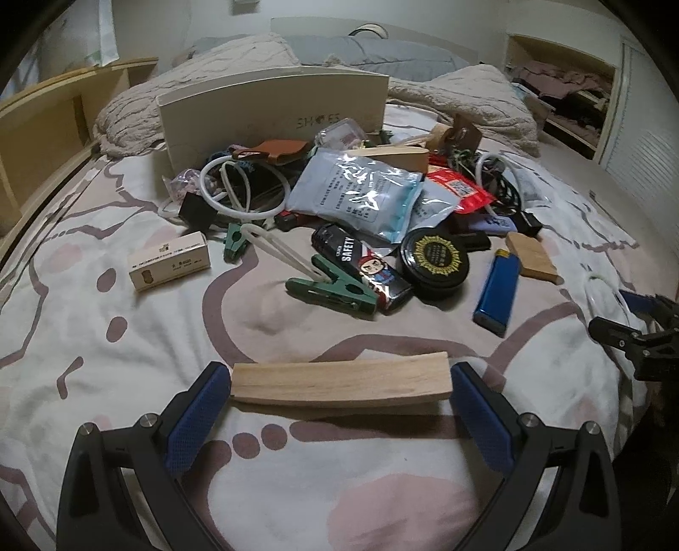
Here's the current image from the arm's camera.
the black round tin at (435,261) observed depth - 15.3 cm
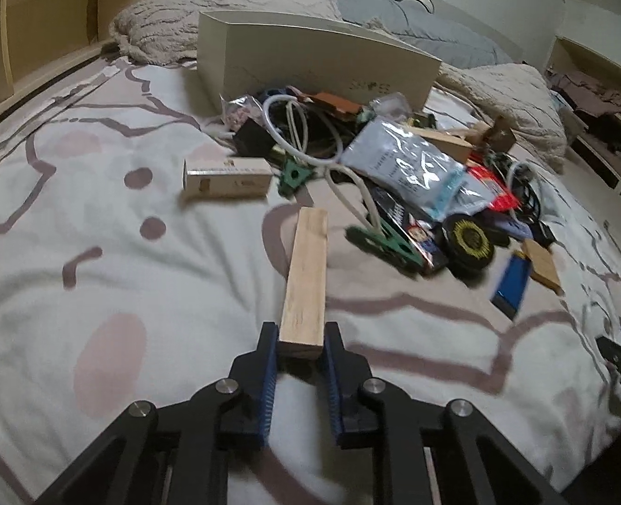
the patterned bedcover at (67,228) observed depth - 12.0 cm
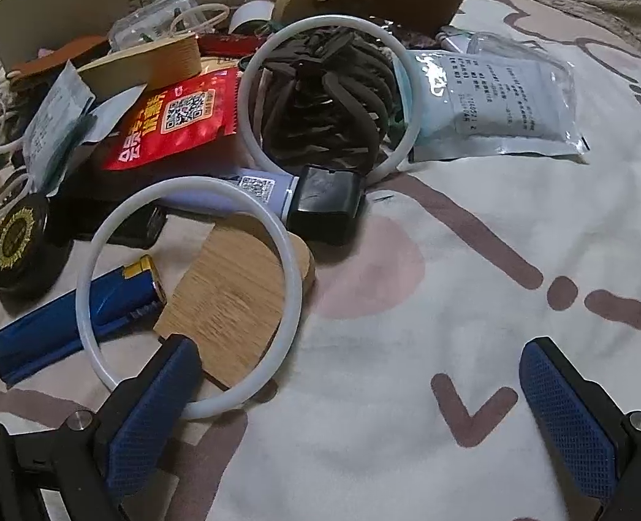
the black case at (329,203) observed depth - 12.6 cm
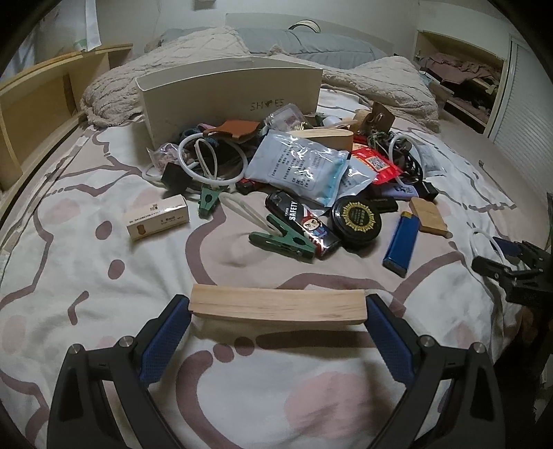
the blue lighter at (401,242) observed depth - 16.9 cm
